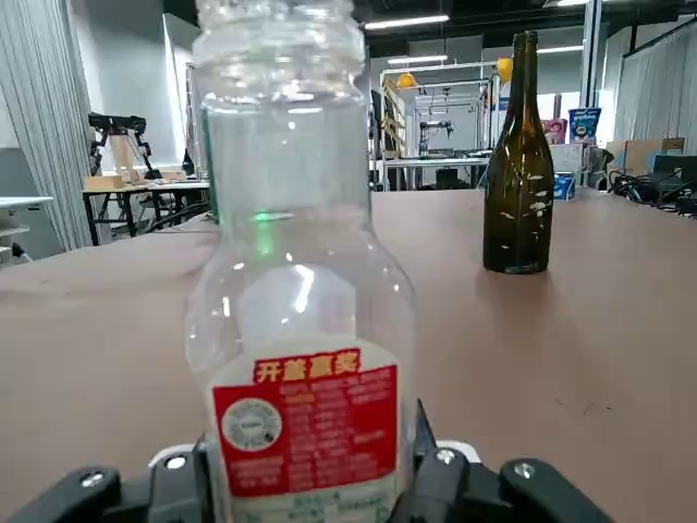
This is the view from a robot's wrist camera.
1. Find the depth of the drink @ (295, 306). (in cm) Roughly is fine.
10 cm
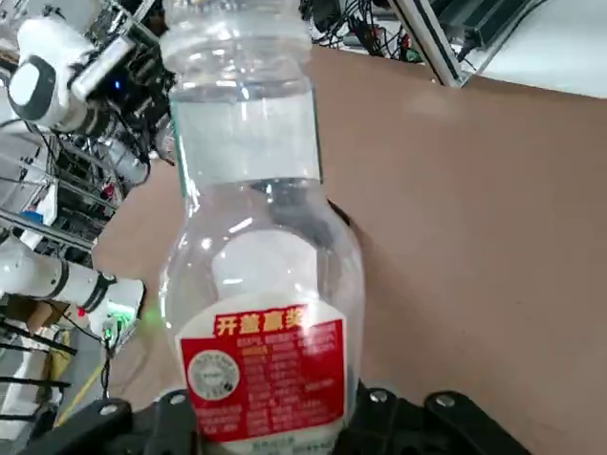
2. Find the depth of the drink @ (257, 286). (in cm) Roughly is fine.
9 cm
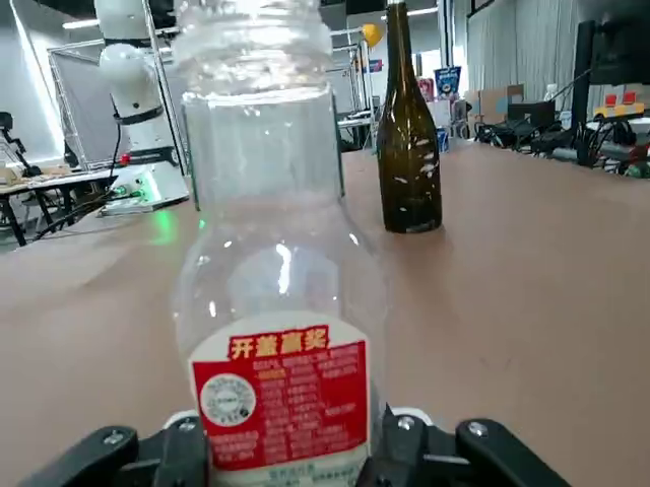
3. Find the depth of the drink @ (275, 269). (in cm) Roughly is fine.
10 cm
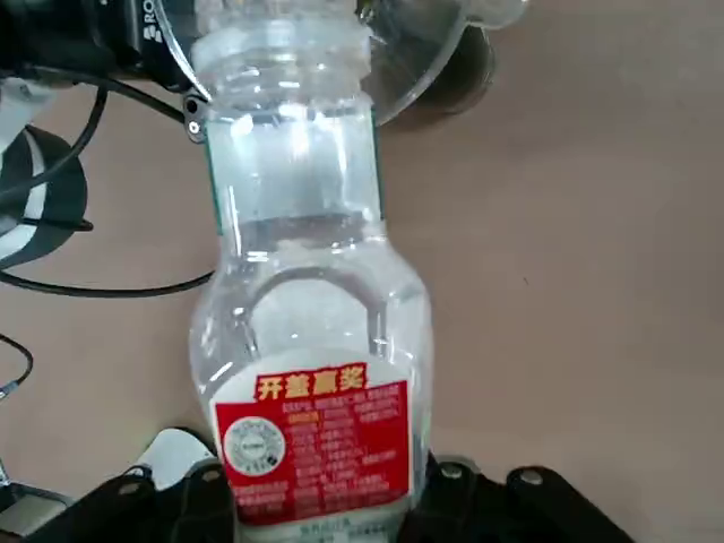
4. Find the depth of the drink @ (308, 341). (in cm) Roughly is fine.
10 cm
